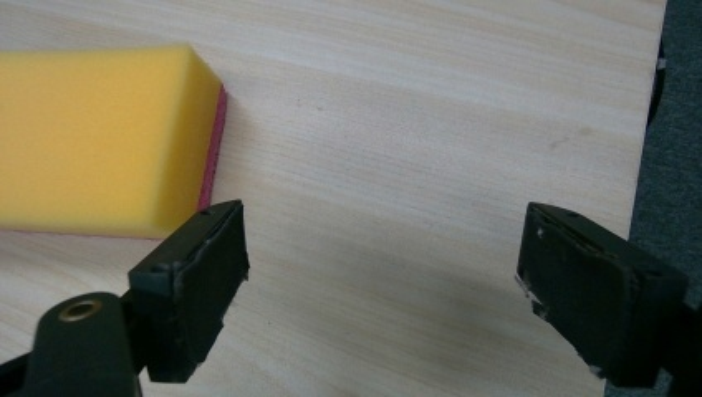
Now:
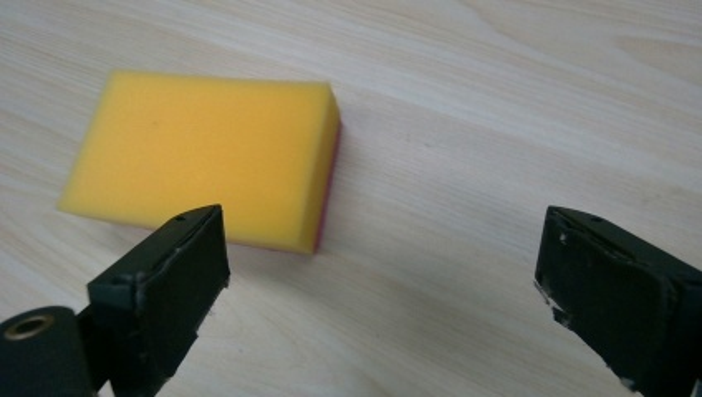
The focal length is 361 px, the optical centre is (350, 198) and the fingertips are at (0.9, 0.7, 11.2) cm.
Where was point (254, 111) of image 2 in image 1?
[106, 83]
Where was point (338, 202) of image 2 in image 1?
[225, 180]
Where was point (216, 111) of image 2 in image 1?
[66, 88]
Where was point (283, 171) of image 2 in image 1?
[137, 146]
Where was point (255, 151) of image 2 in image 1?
[108, 127]
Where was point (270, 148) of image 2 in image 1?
[124, 121]
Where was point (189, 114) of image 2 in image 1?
[37, 94]
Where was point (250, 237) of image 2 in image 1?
[105, 224]
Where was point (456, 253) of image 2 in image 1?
[352, 223]
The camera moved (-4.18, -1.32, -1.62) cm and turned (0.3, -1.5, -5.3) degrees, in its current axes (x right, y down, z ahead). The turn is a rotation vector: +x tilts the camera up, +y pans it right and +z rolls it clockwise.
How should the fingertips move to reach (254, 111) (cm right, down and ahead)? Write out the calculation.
In image 1: (106, 83)
Lens distortion: small
Corrected for the turn = (106, 83) rotated by (-0.3, 1.5, 5.3) degrees = (131, 66)
Shift in x = 131 − 254 = -123 px
Pixels from centre = 131 − 350 = -219 px
Depth = (focal length × move right − pixels from centre × move ahead) ÷ shift = (361 × (-4.18) − (-219) × (-1.62)) ÷ (-123) = (-1508.98 − 354.78) ÷ (-123) = -1863.76 ÷ (-123) = 15.2 cm
Right of the camera = (x − centre x) × depth ÷ focal length = (254 − 350) × 15.2 ÷ 361 = -4.0 cm
Down from the camera = (y − centre y) × depth ÷ focal length = (111 − 198) × 15.2 ÷ 361 = -3.7 cm
Offset = (right, down, depth) − fingertips = (-4.0, -3.7, 15.2) − (0.9, 0.7, 11.2) = (-4.9, -4.4, 4.0) cm
Between the fingers? no
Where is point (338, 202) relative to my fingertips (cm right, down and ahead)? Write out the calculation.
In image 1: (225, 180)
Lens distortion: small
Corrected for the turn = (225, 180) rotated by (-0.3, 1.5, 5.3) degrees = (238, 171)
Shift in x = 238 − 338 = -100 px
Pixels from centre = 238 − 350 = -112 px
Depth = (focal length × move right − pixels from centre × move ahead) ÷ shift = (361 × (-4.18) − (-112) × (-1.62)) ÷ (-100) = (-1508.98 − 181.44) ÷ (-100) = -1690.42 ÷ (-100) = 16.9 cm
Right of the camera = (x − centre x) × depth ÷ focal length = (338 − 350) × 16.9 ÷ 361 = -0.6 cm
Down from the camera = (y − centre y) × depth ÷ focal length = (202 − 198) × 16.9 ÷ 361 = 0.2 cm
Offset = (right, down, depth) − fingertips = (-0.6, 0.2, 16.9) − (0.9, 0.7, 11.2) = (-1.5, -0.5, 5.7) cm
Between the fingers? no
